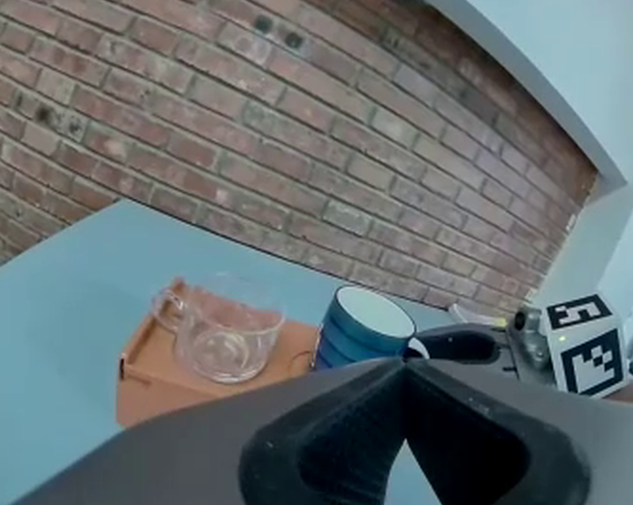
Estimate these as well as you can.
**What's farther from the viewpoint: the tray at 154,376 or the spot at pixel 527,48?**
spot at pixel 527,48

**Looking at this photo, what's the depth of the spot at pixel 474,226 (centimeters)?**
70.1

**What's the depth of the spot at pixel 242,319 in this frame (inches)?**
11.2

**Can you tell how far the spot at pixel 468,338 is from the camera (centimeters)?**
25.0

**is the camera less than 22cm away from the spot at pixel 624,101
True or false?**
false

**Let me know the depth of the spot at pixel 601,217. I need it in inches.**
25.7

